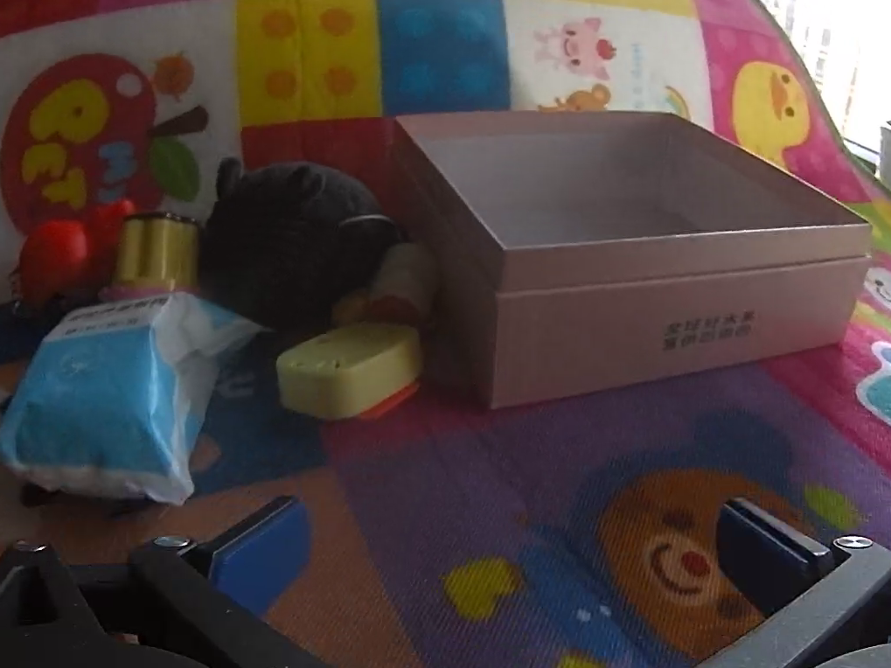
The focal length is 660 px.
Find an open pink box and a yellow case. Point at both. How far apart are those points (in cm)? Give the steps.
Open pink box: pixel (640, 256), depth ≈ 23.9 cm
Yellow case: pixel (346, 370), depth ≈ 22.0 cm
Gap across the image ≈ 11.3 cm
Depth gap = 23.9 - 22.0 = 1.9 cm
Distance = √(gap across the image² + depth gap²) = √(11.3² + 1.9²) = 11.5 cm
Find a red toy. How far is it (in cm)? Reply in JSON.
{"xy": [58, 253], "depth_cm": 27.0}
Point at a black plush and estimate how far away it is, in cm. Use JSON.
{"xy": [299, 240], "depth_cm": 25.9}
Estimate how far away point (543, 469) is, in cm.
23.2
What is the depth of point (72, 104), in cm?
32.9
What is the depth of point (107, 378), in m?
0.184
